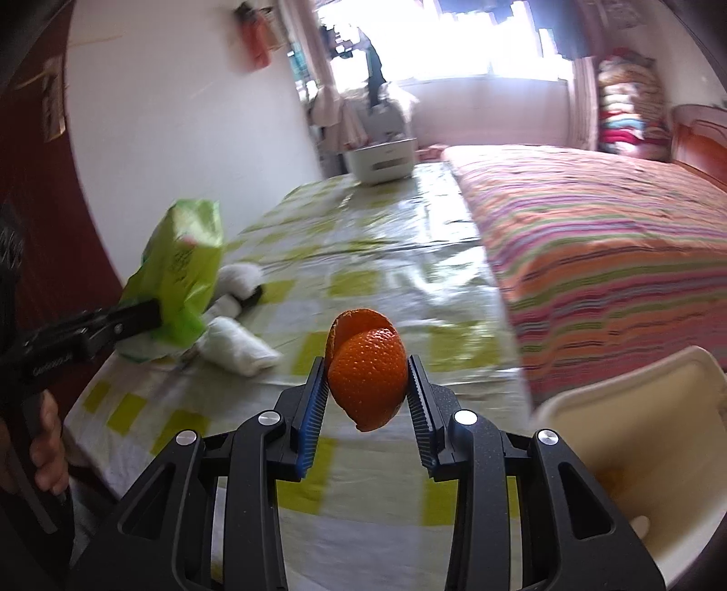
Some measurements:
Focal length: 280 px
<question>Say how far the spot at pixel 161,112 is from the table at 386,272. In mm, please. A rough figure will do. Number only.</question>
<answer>850</answer>
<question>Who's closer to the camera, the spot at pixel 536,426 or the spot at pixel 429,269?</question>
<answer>spot at pixel 536,426</answer>
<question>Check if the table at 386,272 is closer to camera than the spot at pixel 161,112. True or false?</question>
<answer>True</answer>
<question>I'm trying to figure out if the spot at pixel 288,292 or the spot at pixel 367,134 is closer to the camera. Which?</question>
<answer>spot at pixel 288,292</answer>
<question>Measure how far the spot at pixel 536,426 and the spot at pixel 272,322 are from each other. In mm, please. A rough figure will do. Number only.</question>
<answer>267</answer>
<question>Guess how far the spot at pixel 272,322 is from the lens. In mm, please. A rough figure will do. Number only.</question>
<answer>296</answer>
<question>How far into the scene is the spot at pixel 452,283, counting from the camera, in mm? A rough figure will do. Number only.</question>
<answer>286</answer>
